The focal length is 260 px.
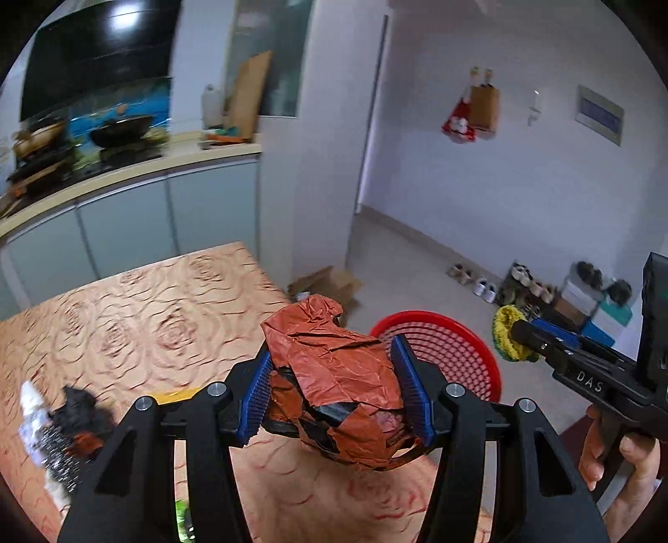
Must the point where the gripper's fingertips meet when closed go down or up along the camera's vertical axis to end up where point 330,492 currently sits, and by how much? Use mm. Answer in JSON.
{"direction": "down", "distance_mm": 152}

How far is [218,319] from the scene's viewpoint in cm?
31.4

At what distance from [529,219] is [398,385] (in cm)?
188.4

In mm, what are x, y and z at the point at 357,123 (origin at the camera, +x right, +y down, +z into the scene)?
(88, -575, 838)

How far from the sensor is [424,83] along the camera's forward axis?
151.1cm

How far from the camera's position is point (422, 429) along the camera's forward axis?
63 millimetres

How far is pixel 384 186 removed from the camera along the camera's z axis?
222.3 centimetres

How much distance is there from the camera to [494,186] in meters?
1.482

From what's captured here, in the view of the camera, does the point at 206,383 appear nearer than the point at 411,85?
Yes

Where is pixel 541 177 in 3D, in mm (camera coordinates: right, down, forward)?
(1373, -660, 1187)

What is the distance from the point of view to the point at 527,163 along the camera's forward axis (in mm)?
1225

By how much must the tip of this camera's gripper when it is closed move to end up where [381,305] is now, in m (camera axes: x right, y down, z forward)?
(0.270, 0.119, 1.295)

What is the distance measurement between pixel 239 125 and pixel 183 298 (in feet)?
2.884

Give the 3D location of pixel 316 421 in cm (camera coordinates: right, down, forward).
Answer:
(-0.6, 5.1, 8.2)

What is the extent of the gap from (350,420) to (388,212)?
7.732 ft

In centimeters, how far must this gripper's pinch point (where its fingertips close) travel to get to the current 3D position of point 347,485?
15.6

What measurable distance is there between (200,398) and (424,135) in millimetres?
2171

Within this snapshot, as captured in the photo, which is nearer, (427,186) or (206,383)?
(206,383)

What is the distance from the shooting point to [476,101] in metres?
1.249

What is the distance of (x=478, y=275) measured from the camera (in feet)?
5.635

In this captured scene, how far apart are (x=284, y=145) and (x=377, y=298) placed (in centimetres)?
97.7

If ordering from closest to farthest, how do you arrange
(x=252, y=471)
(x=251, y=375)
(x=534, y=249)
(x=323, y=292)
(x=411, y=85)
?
1. (x=251, y=375)
2. (x=252, y=471)
3. (x=323, y=292)
4. (x=534, y=249)
5. (x=411, y=85)

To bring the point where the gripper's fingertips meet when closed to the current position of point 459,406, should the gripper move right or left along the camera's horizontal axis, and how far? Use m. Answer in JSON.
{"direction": "right", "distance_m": 0.037}

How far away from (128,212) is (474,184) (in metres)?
2.032

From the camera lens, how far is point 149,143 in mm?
867

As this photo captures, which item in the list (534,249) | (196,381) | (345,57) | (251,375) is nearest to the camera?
(251,375)

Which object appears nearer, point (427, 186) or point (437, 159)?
point (437, 159)
